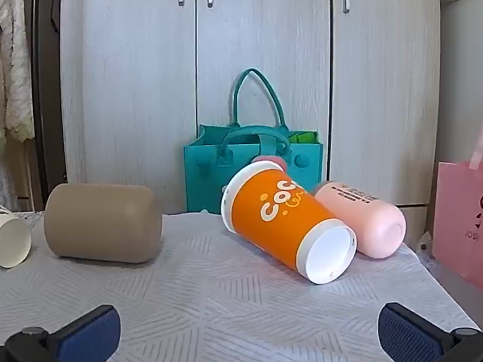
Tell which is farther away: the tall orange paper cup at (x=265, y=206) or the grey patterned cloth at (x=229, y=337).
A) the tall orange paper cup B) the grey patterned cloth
A)
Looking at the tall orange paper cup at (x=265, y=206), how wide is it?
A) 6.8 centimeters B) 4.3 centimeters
A)
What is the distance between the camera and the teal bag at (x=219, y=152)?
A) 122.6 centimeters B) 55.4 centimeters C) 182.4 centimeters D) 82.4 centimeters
D)
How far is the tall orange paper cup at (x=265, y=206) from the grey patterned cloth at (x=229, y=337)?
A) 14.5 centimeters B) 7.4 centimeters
A)
